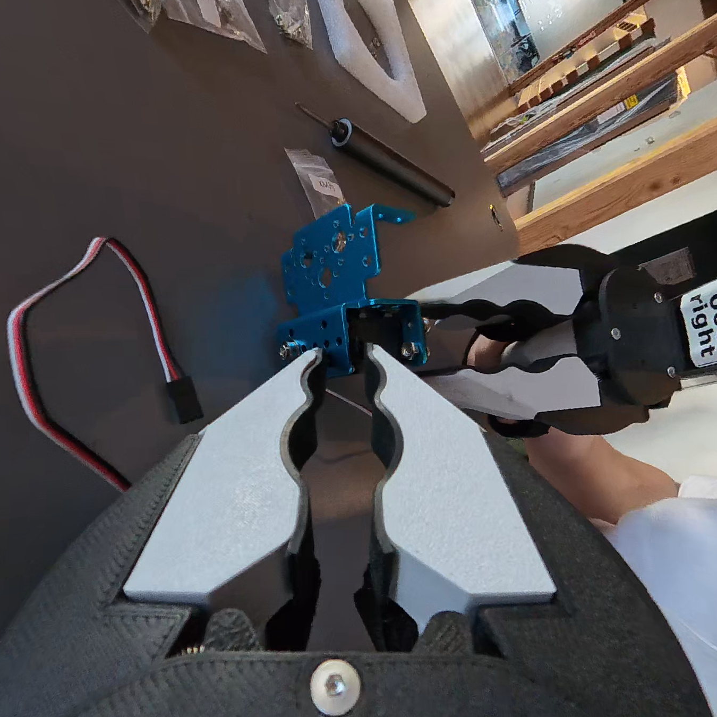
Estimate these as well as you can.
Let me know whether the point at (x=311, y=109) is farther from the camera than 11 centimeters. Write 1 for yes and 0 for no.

1

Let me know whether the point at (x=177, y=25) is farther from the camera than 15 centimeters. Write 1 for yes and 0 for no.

1

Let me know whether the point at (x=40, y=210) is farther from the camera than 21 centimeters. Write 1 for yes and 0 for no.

0

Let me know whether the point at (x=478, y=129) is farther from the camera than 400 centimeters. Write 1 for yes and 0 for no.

1

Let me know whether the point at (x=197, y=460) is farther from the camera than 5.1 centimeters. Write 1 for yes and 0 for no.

1

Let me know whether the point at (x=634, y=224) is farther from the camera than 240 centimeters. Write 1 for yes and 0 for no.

1

